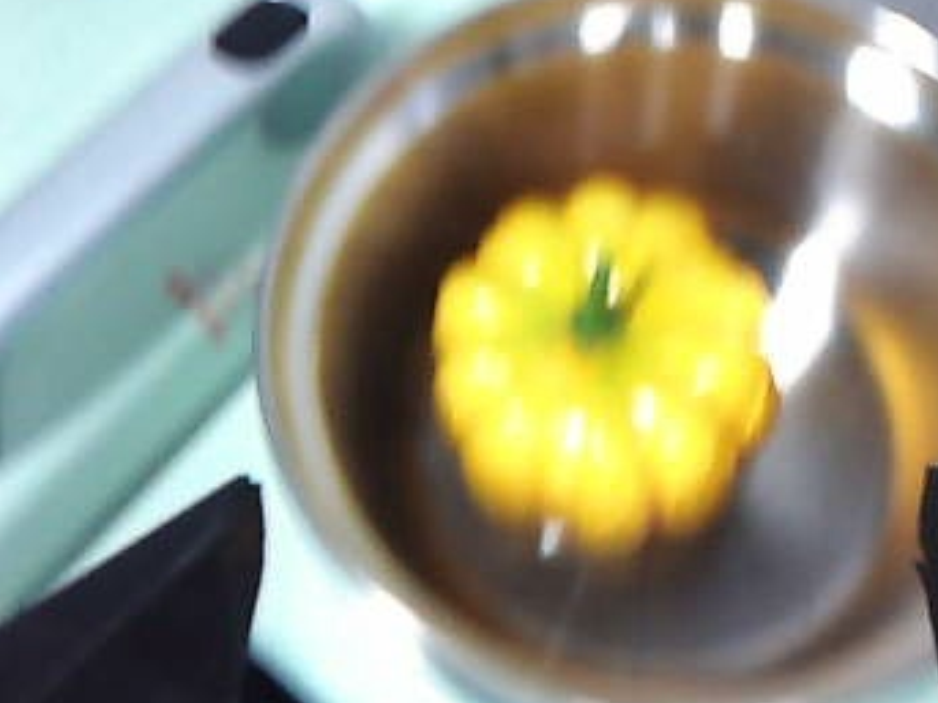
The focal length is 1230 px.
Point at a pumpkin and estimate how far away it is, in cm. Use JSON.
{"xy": [600, 359], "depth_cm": 26.2}
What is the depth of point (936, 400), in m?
0.261
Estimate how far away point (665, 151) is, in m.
0.282
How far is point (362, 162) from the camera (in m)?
0.236
